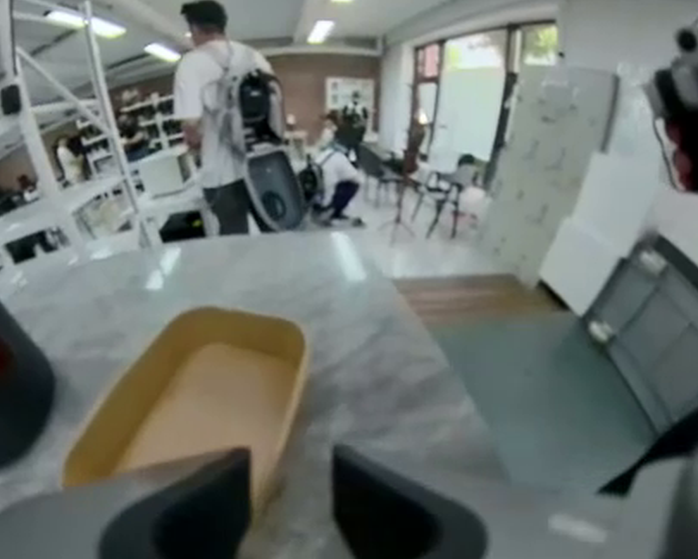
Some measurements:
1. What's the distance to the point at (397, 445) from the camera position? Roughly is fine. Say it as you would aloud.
one hundred fifty-four millimetres
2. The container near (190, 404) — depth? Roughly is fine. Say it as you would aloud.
one hundred fifty-five millimetres
